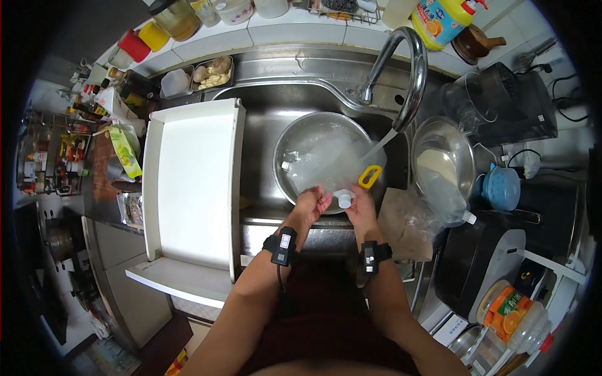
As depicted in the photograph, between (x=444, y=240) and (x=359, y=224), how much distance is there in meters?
0.309

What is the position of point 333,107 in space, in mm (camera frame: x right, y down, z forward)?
(83, -280, 589)

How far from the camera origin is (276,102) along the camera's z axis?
62.3cm

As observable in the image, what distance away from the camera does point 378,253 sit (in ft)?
1.169

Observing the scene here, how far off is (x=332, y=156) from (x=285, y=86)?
0.838 ft

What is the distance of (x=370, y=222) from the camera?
414 millimetres

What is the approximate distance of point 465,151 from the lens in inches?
16.66

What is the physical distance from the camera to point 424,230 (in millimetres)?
468

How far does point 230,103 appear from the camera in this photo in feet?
1.301

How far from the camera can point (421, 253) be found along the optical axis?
47.6 centimetres

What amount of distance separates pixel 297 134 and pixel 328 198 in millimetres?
247

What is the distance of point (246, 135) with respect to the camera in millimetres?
685

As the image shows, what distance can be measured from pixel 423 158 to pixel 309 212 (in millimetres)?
351

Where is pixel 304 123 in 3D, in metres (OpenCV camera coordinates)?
(-0.012, -0.216, 0.577)

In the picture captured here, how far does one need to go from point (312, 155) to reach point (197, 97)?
1.350ft

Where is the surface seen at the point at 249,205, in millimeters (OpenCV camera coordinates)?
(-217, 46, 701)

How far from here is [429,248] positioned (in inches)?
18.48
